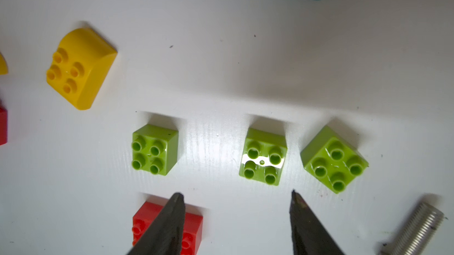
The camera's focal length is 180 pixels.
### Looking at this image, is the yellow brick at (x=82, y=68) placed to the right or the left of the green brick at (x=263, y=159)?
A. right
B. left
B. left

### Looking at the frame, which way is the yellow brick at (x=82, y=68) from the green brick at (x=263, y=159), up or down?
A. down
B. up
B. up

